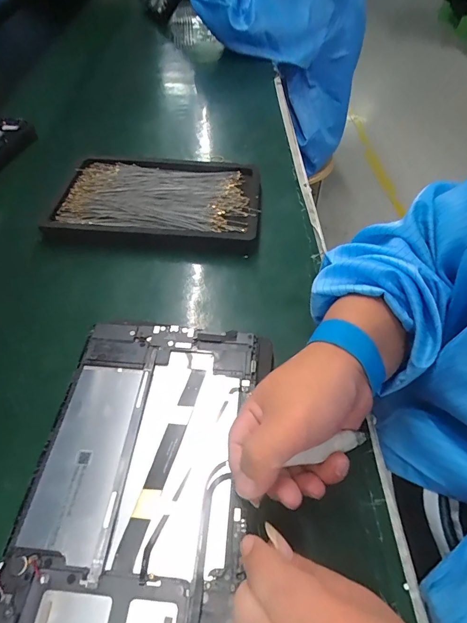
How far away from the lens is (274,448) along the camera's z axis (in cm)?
20.4

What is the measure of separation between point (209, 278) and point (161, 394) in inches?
6.04

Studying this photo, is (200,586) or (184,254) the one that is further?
(184,254)

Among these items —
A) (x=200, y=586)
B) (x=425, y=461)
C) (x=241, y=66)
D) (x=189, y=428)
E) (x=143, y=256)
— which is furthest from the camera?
(x=241, y=66)

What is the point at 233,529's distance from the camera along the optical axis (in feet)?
0.802

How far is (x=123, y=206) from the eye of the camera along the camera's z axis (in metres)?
0.446

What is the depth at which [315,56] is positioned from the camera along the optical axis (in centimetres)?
83.7

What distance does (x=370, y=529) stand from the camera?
0.844 feet

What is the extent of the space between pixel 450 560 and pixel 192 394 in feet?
0.633

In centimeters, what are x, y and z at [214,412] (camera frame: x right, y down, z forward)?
(-1.5, 7.9, 29.6)

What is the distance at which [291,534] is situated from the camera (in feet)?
0.842

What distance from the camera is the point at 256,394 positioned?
0.239 metres

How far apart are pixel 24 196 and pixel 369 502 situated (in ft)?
2.020

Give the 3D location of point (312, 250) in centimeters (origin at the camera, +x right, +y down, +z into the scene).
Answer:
(9.1, -6.9, 43.2)

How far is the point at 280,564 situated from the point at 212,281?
0.280 meters

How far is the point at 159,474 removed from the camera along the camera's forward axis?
0.877 feet

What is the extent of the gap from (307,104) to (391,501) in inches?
36.18

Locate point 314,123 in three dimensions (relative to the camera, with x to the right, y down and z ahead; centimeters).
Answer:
(20.3, -47.3, 94.7)

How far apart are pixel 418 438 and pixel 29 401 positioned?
1.019ft

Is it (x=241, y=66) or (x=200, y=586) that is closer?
(x=200, y=586)

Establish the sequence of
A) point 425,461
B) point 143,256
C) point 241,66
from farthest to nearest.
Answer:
point 241,66, point 143,256, point 425,461

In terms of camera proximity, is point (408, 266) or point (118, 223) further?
point (118, 223)

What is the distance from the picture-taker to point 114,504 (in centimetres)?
25.1
